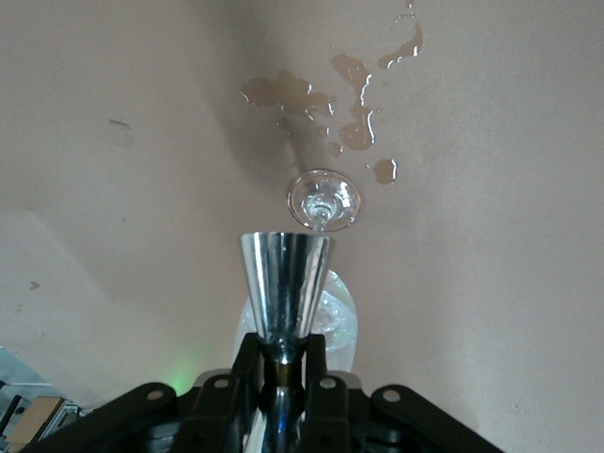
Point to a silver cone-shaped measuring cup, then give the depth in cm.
(285, 283), 14 centimeters
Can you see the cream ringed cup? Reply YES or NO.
NO
